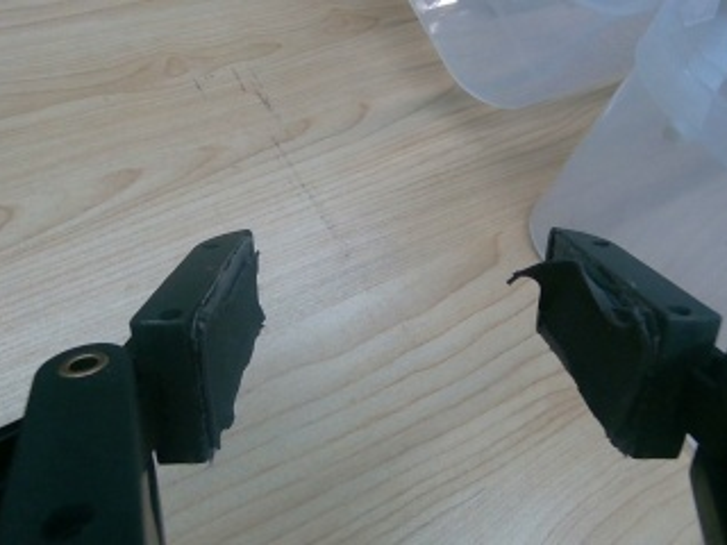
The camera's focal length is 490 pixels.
Along the camera's viewing axis, pixel [684, 305] is 76 millimetres out.
Looking through the camera, pixel [446, 230] is about 225 millimetres away.
The distance between the camera and pixel [155, 23] comes out to 263 millimetres.
The distance between the lens and pixel [203, 432] is 77 millimetres.
Measured from the camera, pixel [548, 393] sits behind pixel [630, 443] by 113 millimetres.
The Euclidean distance from pixel [264, 505] to pixel [630, 443] measures 118 millimetres.
